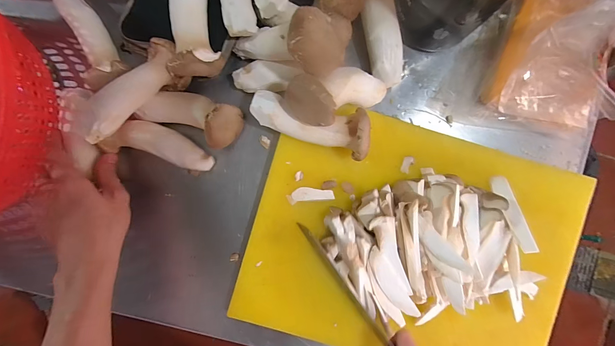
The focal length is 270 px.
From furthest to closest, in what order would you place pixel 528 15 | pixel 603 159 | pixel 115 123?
pixel 603 159 > pixel 528 15 > pixel 115 123

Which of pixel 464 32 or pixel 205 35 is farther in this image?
pixel 464 32

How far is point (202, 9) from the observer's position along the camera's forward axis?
30.2cm

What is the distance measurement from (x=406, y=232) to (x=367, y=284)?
74 millimetres

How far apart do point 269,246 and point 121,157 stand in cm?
23.3

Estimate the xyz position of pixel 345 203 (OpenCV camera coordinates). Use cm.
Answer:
(4.8, 3.8, 34.0)

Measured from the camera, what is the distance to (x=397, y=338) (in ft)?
0.980

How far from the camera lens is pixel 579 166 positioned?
36.8 centimetres

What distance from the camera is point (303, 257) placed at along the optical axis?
0.342 meters

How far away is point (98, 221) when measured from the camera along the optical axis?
0.281 m

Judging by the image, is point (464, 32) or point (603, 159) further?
point (603, 159)

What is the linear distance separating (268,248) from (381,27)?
0.981ft

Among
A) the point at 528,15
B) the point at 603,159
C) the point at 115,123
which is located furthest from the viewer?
the point at 603,159

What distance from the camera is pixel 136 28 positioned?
0.318 metres

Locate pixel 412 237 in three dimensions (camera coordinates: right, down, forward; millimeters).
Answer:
(115, 71, 299)

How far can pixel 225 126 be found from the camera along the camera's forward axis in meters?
0.327

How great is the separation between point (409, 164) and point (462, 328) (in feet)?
0.723

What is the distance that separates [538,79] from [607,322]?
156.0 centimetres

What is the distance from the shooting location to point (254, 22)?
305mm

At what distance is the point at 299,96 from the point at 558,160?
0.370 metres

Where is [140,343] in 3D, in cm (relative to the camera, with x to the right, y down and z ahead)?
(-66.5, 67.8, 110.9)

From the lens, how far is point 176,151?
0.329m

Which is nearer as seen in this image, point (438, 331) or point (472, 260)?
point (472, 260)
